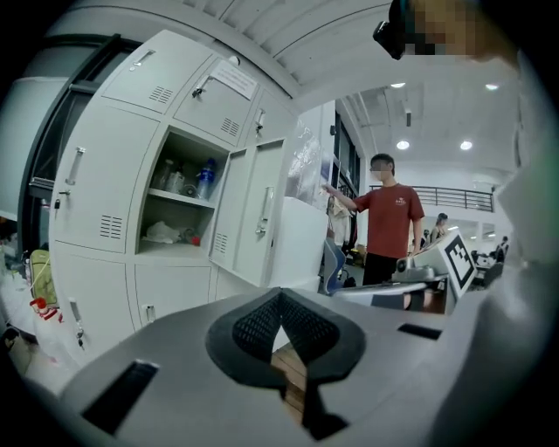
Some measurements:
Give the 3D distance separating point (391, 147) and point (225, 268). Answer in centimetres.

778.1 cm

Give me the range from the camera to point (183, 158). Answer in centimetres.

54.8 cm

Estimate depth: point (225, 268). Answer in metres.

0.386 m

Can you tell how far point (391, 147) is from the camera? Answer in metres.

4.584 m

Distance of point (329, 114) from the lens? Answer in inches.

88.7 in

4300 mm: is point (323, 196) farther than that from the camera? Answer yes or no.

no

